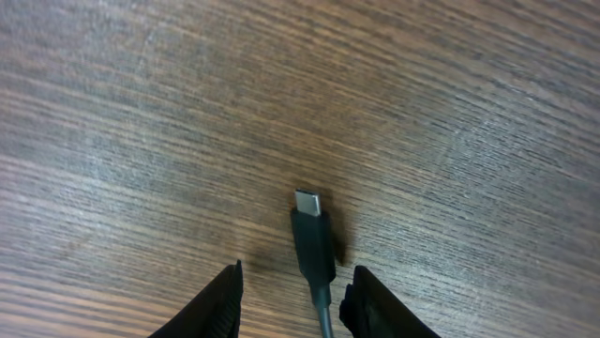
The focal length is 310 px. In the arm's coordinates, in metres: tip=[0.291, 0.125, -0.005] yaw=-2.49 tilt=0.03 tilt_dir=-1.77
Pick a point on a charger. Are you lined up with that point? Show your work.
Charger: pixel (314, 246)
Going straight down, the gripper lands at: (296, 269)
Gap right in the image ≈ 0.006 m
Gap up in the image ≈ 0.009 m
Image right, in the arm's axes = (cos(yaw), sin(yaw)) = (cos(-2.49), sin(-2.49)) = (-0.795, -0.606)
Image up, in the arm's axes = (-sin(yaw), cos(yaw)) = (0.606, -0.795)
Move = gap right × image right + gap up × image up = 0.006 × (-0.795, -0.606) + 0.009 × (0.606, -0.795) = (0.001, -0.011) m
New position = tip + move = (0.291, 0.125) + (0.001, -0.011) = (0.292, 0.114) m
Length of the move = √(0.001² + (-0.011)²) = 0.011 m
Lined up (within 0.02 m)? 0.011 < 0.02, so yes
